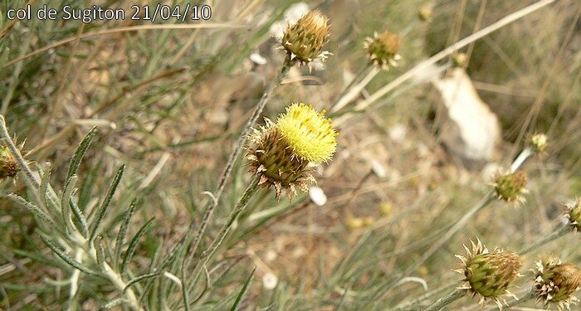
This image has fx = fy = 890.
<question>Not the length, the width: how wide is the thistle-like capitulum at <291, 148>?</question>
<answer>0.6 inches</answer>
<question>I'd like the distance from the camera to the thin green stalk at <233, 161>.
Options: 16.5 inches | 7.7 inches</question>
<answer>7.7 inches</answer>
